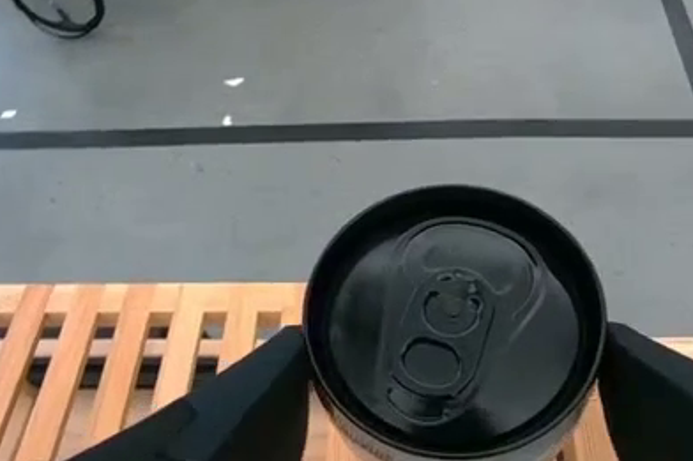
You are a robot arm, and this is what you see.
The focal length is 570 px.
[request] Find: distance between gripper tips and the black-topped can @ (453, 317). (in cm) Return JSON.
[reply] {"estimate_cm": 0.7}
